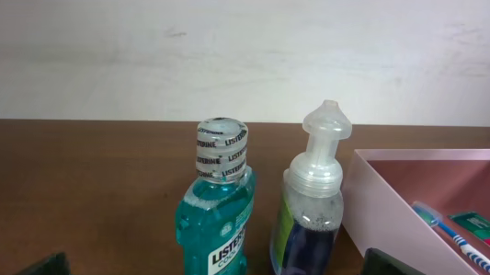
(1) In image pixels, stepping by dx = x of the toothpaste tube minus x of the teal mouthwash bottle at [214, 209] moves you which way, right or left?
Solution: Right.
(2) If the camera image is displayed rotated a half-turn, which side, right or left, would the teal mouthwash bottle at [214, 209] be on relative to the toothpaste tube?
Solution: Right.
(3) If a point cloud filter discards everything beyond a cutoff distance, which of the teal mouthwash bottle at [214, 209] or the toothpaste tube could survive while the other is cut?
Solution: The teal mouthwash bottle.
